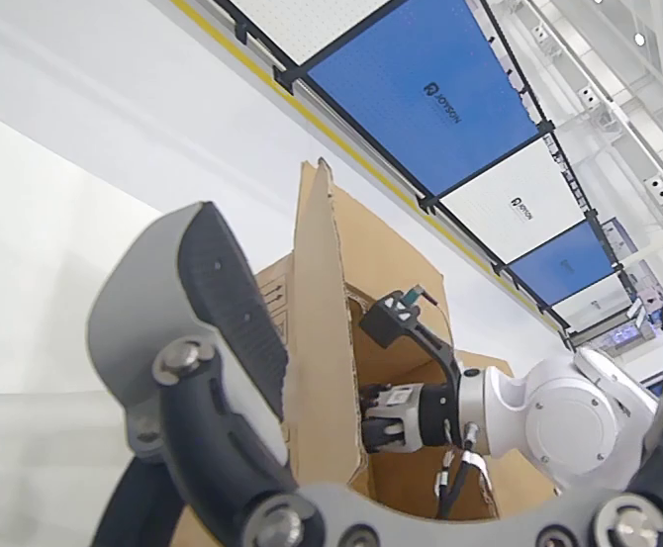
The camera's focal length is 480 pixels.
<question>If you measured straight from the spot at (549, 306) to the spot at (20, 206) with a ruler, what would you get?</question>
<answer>5.46 m.</answer>
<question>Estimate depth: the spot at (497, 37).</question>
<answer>2.41 m.</answer>
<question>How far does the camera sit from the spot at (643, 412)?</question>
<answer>0.35 m.</answer>
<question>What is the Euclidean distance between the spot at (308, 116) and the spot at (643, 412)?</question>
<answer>2.48 m.</answer>
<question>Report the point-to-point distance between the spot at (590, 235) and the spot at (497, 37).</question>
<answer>2.51 m.</answer>
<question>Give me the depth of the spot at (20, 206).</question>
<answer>0.47 m.</answer>
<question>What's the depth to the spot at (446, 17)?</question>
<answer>2.30 m.</answer>
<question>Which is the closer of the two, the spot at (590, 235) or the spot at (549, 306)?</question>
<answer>The spot at (590, 235).</answer>
